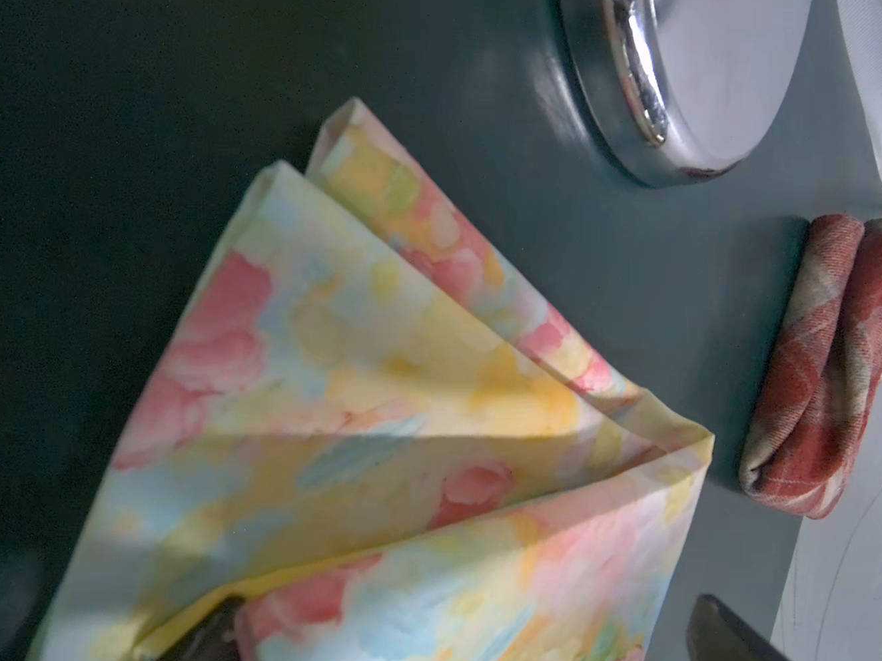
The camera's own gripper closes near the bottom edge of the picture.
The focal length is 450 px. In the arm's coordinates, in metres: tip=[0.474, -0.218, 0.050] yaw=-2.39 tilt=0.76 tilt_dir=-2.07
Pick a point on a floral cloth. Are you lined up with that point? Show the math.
Floral cloth: pixel (391, 462)
Going straight down, the gripper lands at: (451, 611)
Error right in the image ~ -0.003 m
Error up in the image ~ 0.027 m
Image right, in the arm's axes = (cos(yaw), sin(yaw)) = (cos(-2.39), sin(-2.39)) = (-0.731, -0.683)
Image up, in the arm's axes = (-sin(yaw), cos(yaw)) = (0.683, -0.731)
Move = error right * image right + error up * image up = -0.003 * (-0.731, -0.683) + 0.027 * (0.683, -0.731) = (0.021, -0.018) m
Goal = tip + move = (0.474, -0.218) + (0.021, -0.018) = (0.495, -0.236) m
Distance to move = sqrt(0.021**2 + (-0.018)**2) = 0.028 m
Lined up (within 0.02 m)? 0.028 >= 0.02, so no
